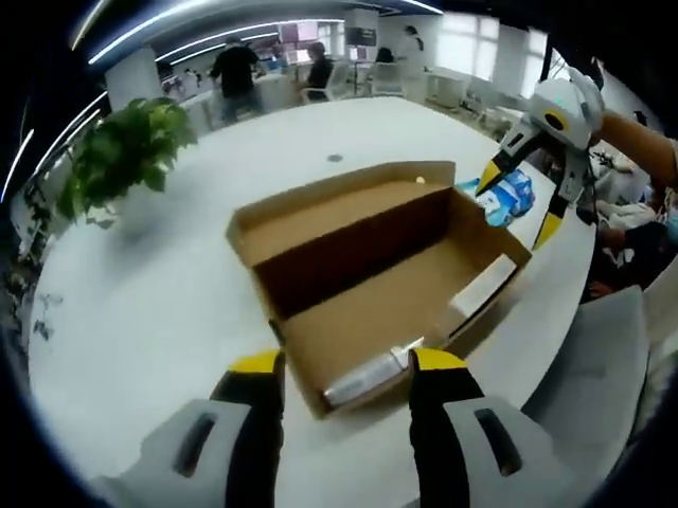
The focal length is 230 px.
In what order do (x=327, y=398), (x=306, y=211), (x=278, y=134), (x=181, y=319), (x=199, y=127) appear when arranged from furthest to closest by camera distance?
(x=199, y=127) → (x=278, y=134) → (x=306, y=211) → (x=181, y=319) → (x=327, y=398)

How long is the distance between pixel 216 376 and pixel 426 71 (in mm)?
4895

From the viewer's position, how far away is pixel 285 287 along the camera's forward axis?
9.39 inches

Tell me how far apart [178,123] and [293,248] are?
413mm

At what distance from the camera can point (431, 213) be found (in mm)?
299

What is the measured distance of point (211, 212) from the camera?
0.389 m

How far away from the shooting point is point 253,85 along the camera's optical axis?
189.9cm

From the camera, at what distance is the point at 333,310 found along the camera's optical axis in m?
0.266

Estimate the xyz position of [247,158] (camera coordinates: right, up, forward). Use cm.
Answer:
(-27.2, 25.6, 52.9)

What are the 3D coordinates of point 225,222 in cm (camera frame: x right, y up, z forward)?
(-22.6, 5.4, 36.9)

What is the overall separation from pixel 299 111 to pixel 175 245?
75.9 centimetres

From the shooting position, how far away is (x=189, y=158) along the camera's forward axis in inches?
23.06

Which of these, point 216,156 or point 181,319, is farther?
point 216,156

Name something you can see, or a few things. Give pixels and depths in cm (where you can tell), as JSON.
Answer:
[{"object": "potted plant", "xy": [123, 148]}, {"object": "white tabletop", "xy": [159, 286], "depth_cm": 27.8}]

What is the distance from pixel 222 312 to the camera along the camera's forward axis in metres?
0.259

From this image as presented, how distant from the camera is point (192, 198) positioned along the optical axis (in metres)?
0.427

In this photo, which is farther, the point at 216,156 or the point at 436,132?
the point at 436,132

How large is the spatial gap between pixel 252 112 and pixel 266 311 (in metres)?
2.871
